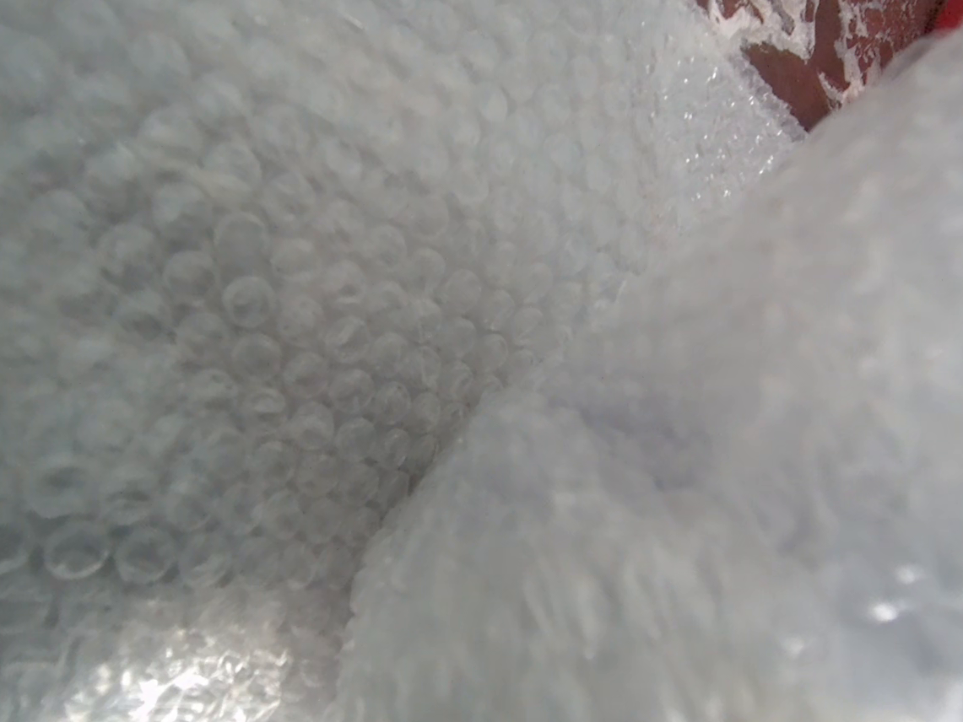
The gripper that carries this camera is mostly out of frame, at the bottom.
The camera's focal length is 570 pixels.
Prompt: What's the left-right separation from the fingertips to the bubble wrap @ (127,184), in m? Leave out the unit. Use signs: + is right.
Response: -0.051

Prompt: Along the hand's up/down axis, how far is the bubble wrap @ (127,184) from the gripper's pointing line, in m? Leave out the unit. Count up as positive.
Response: 0.072

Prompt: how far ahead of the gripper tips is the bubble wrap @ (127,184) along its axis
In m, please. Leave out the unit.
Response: 0.035

